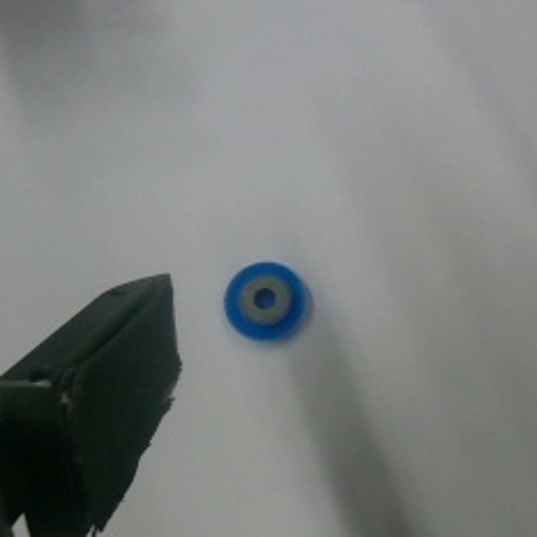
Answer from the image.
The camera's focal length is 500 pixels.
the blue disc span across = 1.2 in
